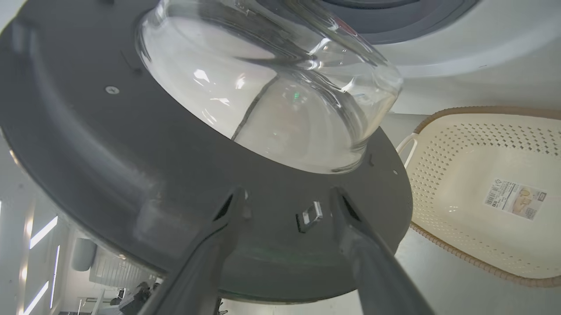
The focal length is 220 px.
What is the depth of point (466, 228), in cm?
43.5
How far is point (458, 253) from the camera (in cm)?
32.7
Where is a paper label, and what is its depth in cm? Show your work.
Location: (513, 197)
Edges: (510, 213), (519, 183)
Size in pixels = sqrt((519 - 510)^2 + (213 - 183)^2) = 31 px
Real size: about 5.8 cm
Depth = focal length * real size / size in pixels = 220 * 5.8 / 31 = 41.2 cm
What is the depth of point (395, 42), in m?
0.347
